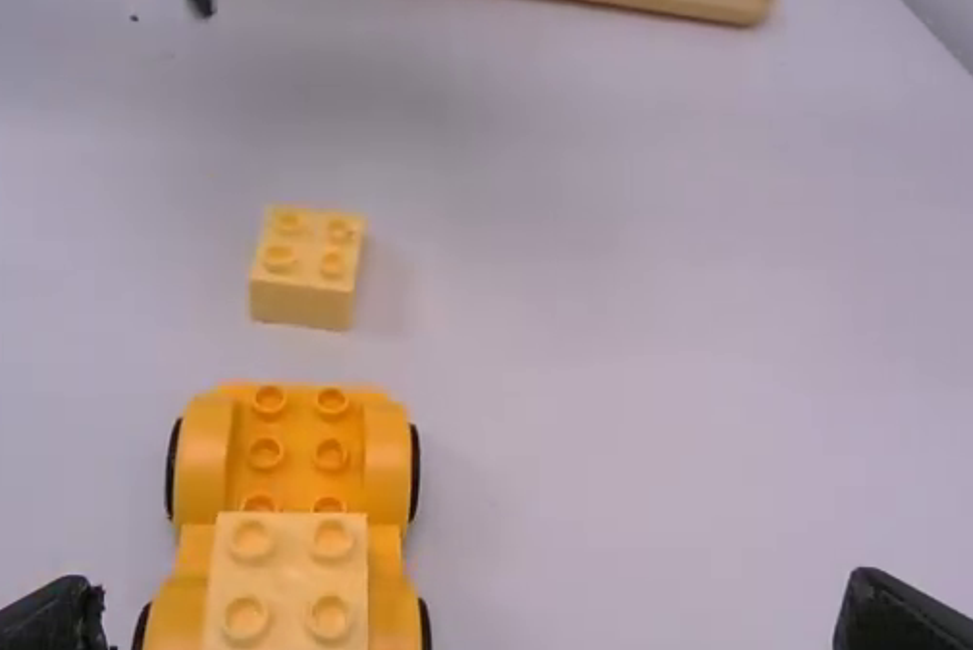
I'm curious, is the loose block near x=307, y=267 wider than 2 cm? True or false?
True

Please say which way the loose block near x=307, y=267 must be moved horizontally for it to be centred in this photo.
Right

